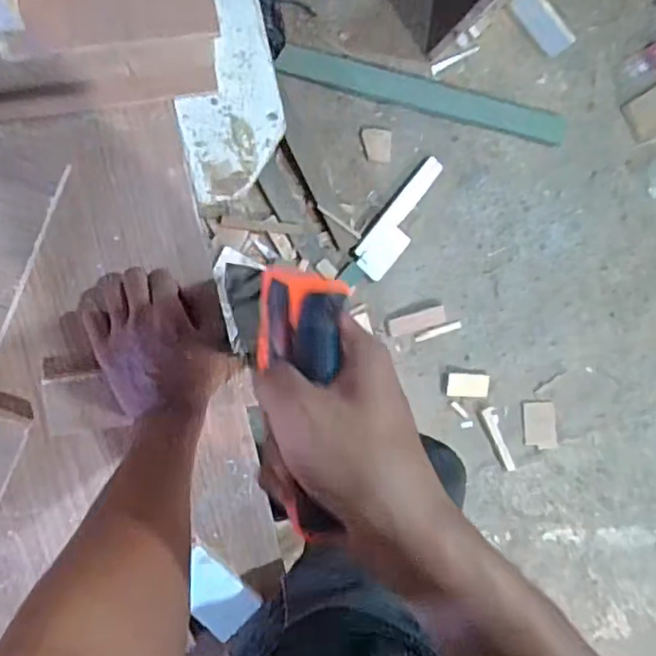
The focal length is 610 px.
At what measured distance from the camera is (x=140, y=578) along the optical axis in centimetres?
28.1

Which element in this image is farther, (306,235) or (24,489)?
(306,235)

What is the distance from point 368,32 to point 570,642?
122.7 centimetres

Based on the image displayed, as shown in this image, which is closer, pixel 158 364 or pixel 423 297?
pixel 158 364

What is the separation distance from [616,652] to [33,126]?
5.189 feet

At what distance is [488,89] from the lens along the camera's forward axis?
128.0cm

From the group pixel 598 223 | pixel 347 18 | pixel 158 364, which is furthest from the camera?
pixel 598 223

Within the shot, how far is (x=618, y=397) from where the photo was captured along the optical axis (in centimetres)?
139.0

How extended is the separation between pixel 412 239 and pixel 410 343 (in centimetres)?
22.3

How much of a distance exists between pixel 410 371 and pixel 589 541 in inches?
23.22

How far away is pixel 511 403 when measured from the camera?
4.489 feet

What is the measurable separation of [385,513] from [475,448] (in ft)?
3.854

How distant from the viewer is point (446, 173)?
128.8 cm

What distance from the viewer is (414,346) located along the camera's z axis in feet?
4.360

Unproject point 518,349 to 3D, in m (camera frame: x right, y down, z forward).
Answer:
(0.428, 0.047, 1.364)

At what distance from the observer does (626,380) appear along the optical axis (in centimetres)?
138.6

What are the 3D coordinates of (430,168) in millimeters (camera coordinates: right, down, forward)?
(214, -333, 1266)

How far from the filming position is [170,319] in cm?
46.3

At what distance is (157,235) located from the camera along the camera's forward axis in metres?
0.511

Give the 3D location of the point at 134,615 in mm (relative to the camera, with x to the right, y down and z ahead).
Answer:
(-83, 124, 261)

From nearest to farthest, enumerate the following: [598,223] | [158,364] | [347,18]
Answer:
[158,364], [347,18], [598,223]

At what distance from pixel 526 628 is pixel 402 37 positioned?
1235 millimetres

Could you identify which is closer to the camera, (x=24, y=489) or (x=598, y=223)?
(x=24, y=489)
